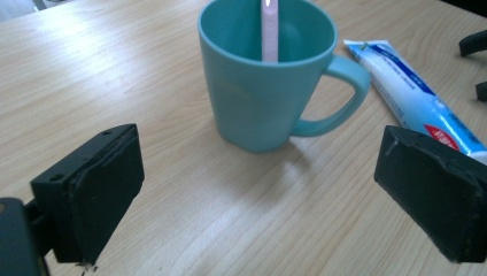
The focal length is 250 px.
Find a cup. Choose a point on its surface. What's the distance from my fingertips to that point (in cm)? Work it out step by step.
Where the fingertips would meet: pixel (265, 142), depth ≈ 11.2 cm
Cup: pixel (261, 91), depth ≈ 15.1 cm
Forward = object depth - fingertip depth = 15.1 - 11.2 = 3.9 cm
Right of the fingertips ≈ 0.1 cm
Down from the fingertips ≈ -3.0 cm
Straight-line distance = √(forward² + right² + down²) = √(3.9² + 0.1² + (-3.0)²) = 4.9 cm
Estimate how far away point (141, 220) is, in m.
0.180
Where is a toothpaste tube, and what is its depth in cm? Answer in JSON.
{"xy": [423, 114], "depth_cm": 21.9}
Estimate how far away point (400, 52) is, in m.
0.318
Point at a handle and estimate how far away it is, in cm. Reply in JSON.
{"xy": [344, 69], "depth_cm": 15.0}
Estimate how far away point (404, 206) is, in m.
0.078
